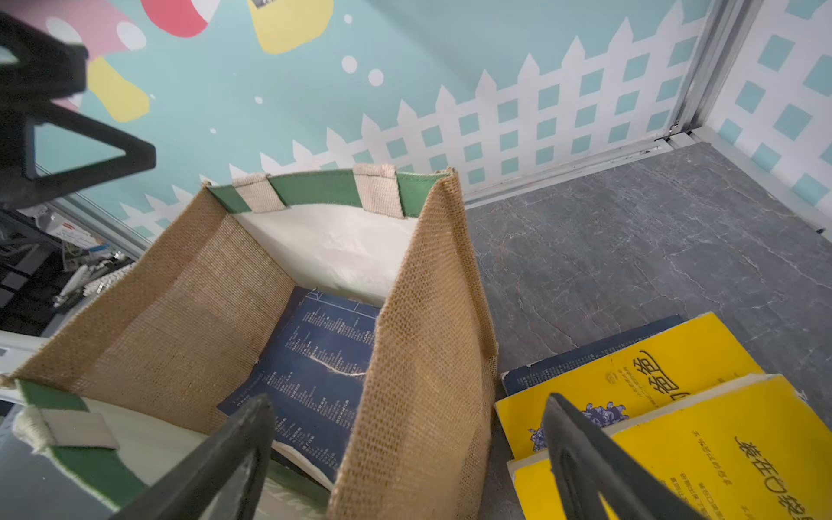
Prompt: Robot self-check: advance 6 centimetres in gripper direction; still short of the yellow book seen at (694, 356)? Write 1 for yes and 0 for no.
Response: 1

Prompt: Robot self-check: advance 6 centimetres in gripper direction; still short of the canvas bag seen at (160, 349)? Write 1 for yes and 0 for no.
Response: 1

Prompt: I need to center on the yellow book seen at (694, 356). Shift left or right?
Response: right

Prompt: Sideways, where's the canvas bag seen at (160, 349) compared to the fingertips? Use centimeters.
Response: 20.0 centimetres left

